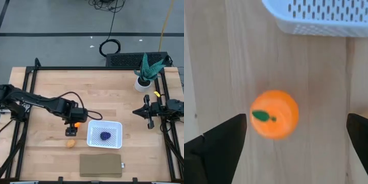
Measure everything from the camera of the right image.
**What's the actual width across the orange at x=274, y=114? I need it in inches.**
2 inches

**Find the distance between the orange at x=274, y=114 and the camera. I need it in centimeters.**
16 centimeters

